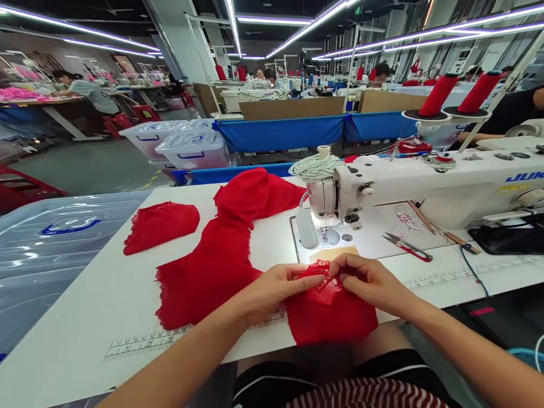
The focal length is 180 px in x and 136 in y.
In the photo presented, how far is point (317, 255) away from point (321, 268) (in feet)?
0.347

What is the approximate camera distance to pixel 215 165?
5.102ft

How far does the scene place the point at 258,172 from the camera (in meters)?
0.497

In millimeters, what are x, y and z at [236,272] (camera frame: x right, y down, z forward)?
(-55, 154, 331)

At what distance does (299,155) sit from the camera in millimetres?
2011

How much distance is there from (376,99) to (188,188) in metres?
1.847

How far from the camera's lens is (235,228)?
1.380 ft

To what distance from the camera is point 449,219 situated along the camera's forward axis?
0.324 m

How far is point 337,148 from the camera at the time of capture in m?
2.172

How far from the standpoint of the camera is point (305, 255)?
0.365 metres

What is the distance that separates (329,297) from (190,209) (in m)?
0.450

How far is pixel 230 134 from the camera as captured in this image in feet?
5.246

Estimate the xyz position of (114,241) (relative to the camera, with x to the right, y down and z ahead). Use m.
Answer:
(-0.338, 0.110, 0.506)

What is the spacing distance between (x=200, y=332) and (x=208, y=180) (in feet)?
2.389

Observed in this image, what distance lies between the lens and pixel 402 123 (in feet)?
5.453

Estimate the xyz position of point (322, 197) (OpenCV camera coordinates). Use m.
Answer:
(0.069, -0.012, 0.238)
